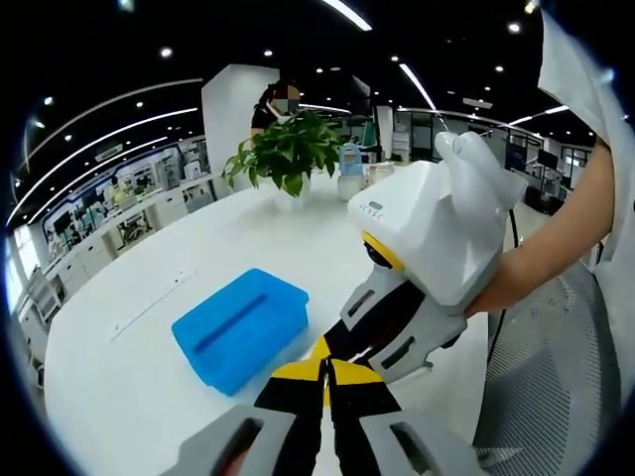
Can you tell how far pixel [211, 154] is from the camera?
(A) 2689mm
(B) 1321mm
A
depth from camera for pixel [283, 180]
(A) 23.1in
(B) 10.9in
A
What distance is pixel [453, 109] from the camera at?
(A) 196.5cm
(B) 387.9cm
B
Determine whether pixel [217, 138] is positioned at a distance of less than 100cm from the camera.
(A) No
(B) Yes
A
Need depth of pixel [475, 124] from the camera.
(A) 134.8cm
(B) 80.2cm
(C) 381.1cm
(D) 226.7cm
C
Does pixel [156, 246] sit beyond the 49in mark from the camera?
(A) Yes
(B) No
B
